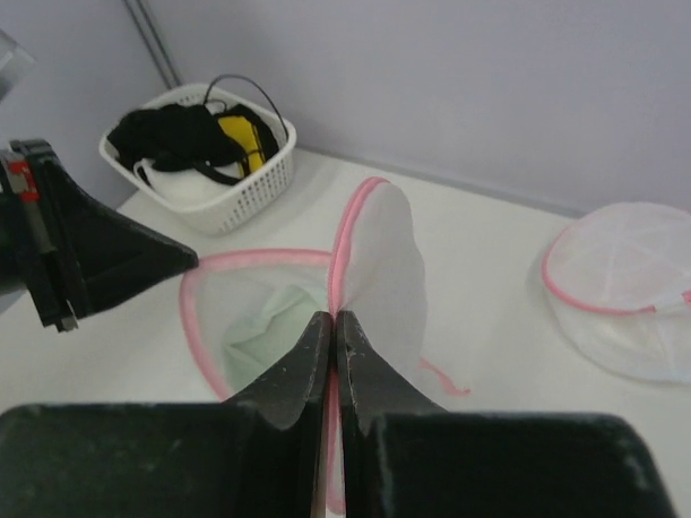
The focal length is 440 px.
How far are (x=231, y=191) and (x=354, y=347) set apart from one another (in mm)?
559

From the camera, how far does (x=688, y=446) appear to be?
16.35 inches

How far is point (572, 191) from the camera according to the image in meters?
0.616

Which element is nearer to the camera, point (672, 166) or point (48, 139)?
point (672, 166)

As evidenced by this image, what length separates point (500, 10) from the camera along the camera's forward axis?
0.492m

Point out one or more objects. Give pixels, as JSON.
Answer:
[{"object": "bra", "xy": [261, 335]}]

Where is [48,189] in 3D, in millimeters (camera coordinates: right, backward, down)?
(-155, -229, -36)

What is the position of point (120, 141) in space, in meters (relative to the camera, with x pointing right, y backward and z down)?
(-0.362, -0.709, -0.188)

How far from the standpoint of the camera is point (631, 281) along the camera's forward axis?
0.422 m

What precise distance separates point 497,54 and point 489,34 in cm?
2.6

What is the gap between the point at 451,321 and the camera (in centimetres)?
54.0

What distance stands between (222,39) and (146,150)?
0.231 metres

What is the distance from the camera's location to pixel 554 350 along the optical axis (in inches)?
19.53

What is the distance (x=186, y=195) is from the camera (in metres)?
0.675

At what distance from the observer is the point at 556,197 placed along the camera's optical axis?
0.635 m

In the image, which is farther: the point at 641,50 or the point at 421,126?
the point at 421,126

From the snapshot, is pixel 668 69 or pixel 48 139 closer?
pixel 668 69

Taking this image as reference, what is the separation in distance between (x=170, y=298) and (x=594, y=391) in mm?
551
